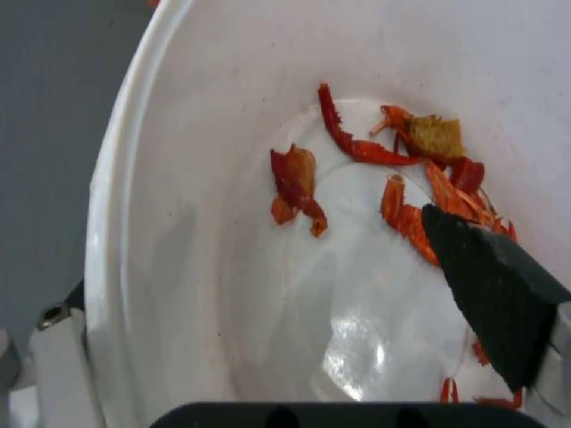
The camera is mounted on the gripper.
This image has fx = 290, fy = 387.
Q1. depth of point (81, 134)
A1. approx. 0.18m

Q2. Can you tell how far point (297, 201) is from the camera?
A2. approx. 0.17m

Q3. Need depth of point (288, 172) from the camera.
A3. approx. 0.17m

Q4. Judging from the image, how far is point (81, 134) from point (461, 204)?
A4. approx. 0.24m

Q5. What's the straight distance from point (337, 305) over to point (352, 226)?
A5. approx. 0.04m

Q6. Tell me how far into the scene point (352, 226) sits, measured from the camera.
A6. approx. 0.17m

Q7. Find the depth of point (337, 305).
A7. approx. 0.17m

